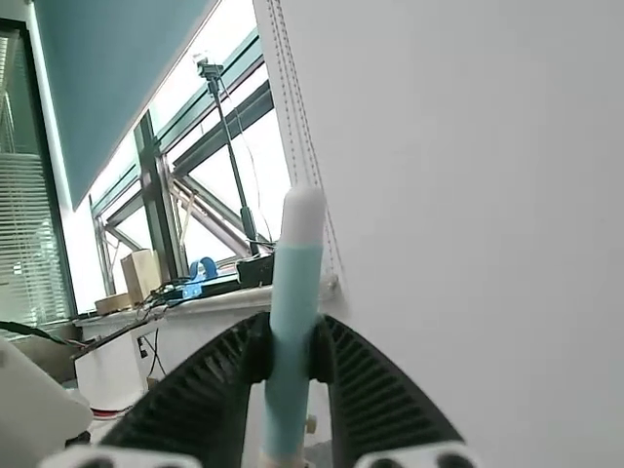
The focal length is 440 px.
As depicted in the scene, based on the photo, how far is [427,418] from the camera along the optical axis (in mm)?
87

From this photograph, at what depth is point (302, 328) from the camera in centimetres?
12.6

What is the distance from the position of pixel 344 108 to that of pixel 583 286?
35.5 centimetres

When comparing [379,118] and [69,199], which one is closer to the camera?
[379,118]

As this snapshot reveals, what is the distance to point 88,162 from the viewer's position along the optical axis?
1446mm

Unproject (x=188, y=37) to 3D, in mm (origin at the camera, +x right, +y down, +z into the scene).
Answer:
(-262, -389, 872)

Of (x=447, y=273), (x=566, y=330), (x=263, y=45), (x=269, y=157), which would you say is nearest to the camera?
(x=566, y=330)

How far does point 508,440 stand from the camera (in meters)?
0.478

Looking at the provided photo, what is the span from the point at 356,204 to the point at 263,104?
0.391 metres

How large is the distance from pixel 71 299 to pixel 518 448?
1.787 m

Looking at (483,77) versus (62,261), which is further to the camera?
(62,261)

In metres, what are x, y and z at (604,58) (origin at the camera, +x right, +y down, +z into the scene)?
(0.240, -0.150, 0.372)

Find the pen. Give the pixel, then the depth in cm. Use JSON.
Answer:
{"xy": [292, 282], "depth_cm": 12.3}

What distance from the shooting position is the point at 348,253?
0.620 metres

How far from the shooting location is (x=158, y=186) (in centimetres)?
122.9

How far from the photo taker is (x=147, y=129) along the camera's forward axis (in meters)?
1.239

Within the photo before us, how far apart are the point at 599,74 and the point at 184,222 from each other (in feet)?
3.461

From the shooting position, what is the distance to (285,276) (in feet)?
0.405
